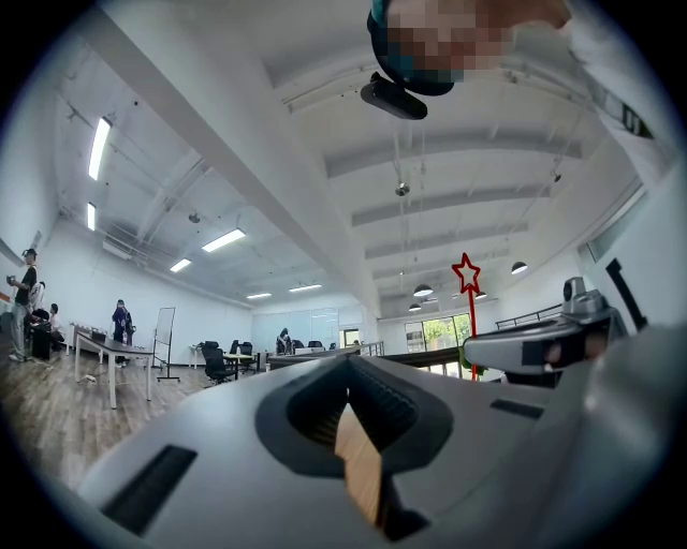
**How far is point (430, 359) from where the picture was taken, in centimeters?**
69.2 cm

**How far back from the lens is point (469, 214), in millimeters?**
3515 mm

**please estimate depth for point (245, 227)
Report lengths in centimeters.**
343.5 cm

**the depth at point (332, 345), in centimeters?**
533.2 cm

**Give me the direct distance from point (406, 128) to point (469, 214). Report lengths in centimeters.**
302.2 cm

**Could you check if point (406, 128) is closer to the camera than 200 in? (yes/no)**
Yes

